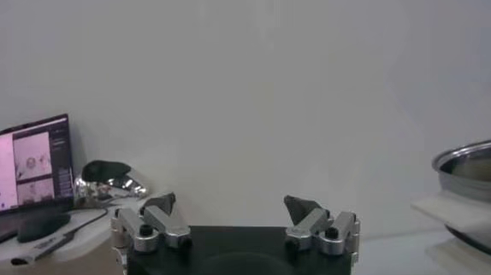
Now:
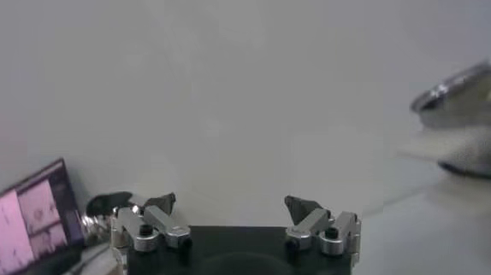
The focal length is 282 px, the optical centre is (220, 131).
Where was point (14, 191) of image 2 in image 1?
[10, 135]
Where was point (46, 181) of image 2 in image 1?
[46, 133]
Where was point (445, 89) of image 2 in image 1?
[467, 150]
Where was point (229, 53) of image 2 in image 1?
[259, 54]
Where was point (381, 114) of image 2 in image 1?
[389, 151]
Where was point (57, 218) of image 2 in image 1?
[50, 171]
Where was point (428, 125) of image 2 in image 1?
[446, 186]
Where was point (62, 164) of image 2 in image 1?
[65, 120]
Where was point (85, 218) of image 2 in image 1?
[79, 180]
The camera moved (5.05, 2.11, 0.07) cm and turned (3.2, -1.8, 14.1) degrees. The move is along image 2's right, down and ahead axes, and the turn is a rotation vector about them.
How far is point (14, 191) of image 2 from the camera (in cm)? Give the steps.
In image 1: (10, 135)
Lens distortion: small
Without the rotation = (10, 135) rotated by (-3.2, 1.8, -14.1) degrees = (31, 200)
Shift in x = 31 - 14 = 17 px
Pixels from centre = 31 - 220 = -189 px
Depth = (focal length * move right - pixels from centre * move ahead) / shift = (282 * 5.05 - (-189) * 0.07) / 17 = (1424.1 - (-13.23)) / 17 = 1437.33 / 17 = 84.5 cm
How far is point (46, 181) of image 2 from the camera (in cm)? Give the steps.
In image 1: (46, 133)
Lens distortion: small
Without the rotation = (46, 133) rotated by (-3.2, 1.8, -14.1) degrees = (64, 189)
Shift in x = 64 - 46 = 18 px
Pixels from centre = 64 - 220 = -156 px
Depth = (focal length * move right - pixels from centre * move ahead) / shift = (282 * 5.05 - (-156) * 0.07) / 18 = (1424.1 - (-10.92)) / 18 = 1435.02 / 18 = 79.7 cm
